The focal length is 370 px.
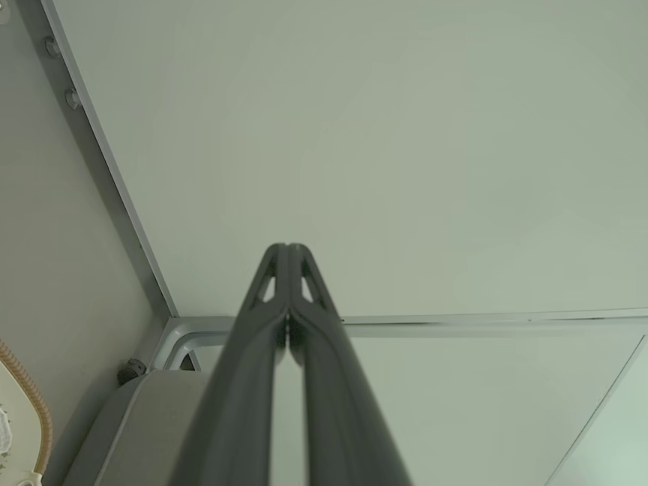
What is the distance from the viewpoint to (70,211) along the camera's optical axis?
2.075ft

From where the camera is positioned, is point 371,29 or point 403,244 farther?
point 403,244

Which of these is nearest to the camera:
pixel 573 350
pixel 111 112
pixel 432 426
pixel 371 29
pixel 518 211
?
pixel 371 29

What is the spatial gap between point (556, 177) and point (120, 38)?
0.753 metres

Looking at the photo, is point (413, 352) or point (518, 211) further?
point (413, 352)

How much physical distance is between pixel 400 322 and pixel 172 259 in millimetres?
561

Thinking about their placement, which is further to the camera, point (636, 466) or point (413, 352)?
point (636, 466)

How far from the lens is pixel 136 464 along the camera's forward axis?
54.9cm

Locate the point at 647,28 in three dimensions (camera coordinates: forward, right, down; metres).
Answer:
(0.520, 0.439, -0.292)

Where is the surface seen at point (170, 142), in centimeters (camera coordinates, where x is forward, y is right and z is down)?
(63.6, -27.7, -18.4)

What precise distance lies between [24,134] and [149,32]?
0.265 meters

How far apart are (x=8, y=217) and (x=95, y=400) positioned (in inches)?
16.08

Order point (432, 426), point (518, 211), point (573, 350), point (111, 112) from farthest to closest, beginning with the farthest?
point (432, 426), point (573, 350), point (518, 211), point (111, 112)

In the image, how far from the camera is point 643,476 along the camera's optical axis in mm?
1351

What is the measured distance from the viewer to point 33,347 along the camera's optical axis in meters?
0.541

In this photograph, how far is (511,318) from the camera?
0.906 m

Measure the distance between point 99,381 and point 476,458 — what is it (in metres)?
1.221

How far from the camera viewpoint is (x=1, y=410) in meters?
0.379

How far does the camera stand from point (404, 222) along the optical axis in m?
0.741

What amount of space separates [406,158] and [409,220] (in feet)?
0.436

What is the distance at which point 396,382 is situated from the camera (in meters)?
1.063

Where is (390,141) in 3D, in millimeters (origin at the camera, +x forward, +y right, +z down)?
(637, 112, -173)

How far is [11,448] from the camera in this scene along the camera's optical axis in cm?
38.3
